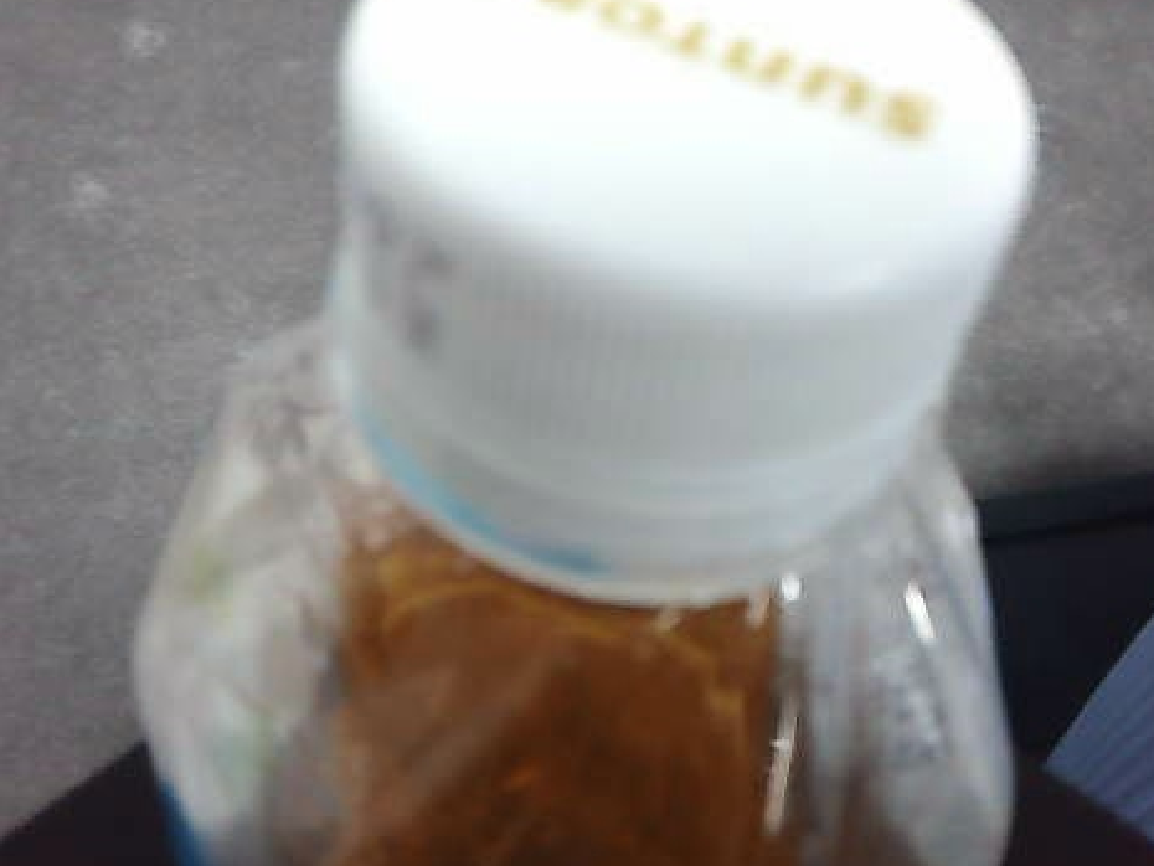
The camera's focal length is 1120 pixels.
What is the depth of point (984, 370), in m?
0.321
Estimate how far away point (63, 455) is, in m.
0.289
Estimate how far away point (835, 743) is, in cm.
8.7
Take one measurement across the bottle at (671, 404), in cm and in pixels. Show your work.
True size ≈ 19.2 cm
Edges: (229, 388), (936, 415)
Size in the image = sqrt((936 - 229)^2 + (415 - 388)^2) = 708 px
